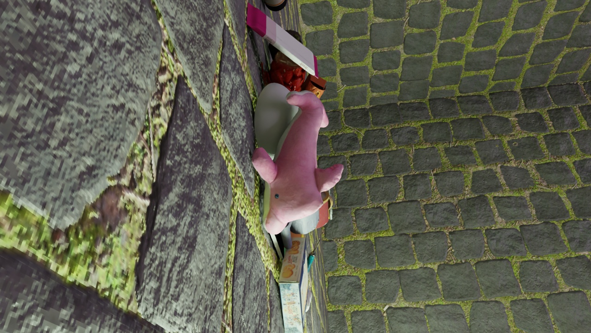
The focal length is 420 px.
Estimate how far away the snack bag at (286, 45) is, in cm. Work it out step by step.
Edge pixels: (247, 12), (317, 68)
Actual size: about 18.3 cm
Size in the image = sqrt((317 - 247)^2 + (68 - 12)^2) = 90 px
Distance = focal length * actual size / size in the image = 420 * 18.3 / 90 = 85.4 cm
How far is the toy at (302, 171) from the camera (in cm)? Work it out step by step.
Edge pixels: (287, 94), (311, 214)
Actual size: about 21.7 cm
Size in the image = sqrt((311 - 287)^2 + (214 - 94)^2) = 122 px
Distance = focal length * actual size / size in the image = 420 * 21.7 / 122 = 74.7 cm
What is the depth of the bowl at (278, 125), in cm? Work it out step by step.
Edge pixels: (287, 89), (257, 146)
Actual size: about 12.4 cm
Size in the image = sqrt((287 - 257)^2 + (146 - 89)^2) = 64 px
Distance = focal length * actual size / size in the image = 420 * 12.4 / 64 = 81.4 cm
